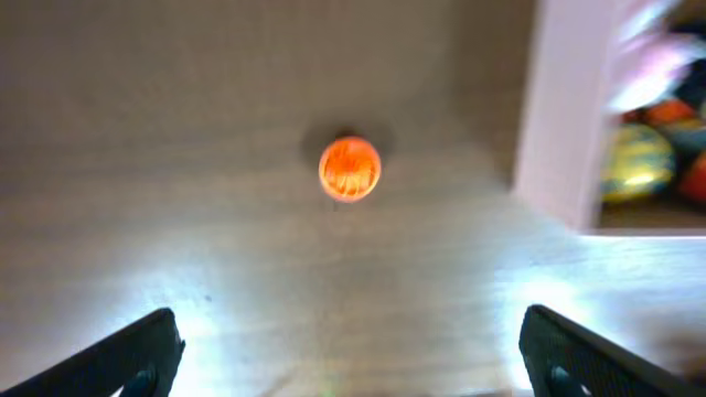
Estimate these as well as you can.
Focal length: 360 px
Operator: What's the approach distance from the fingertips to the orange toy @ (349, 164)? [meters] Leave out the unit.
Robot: 0.195
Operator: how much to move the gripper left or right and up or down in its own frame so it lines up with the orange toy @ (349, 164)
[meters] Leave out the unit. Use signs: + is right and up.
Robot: [-0.004, -0.028]
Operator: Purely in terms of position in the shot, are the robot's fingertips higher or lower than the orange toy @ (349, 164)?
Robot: Lower.
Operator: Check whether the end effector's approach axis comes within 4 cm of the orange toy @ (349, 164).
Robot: Yes.
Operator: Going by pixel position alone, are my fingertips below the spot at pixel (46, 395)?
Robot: No.
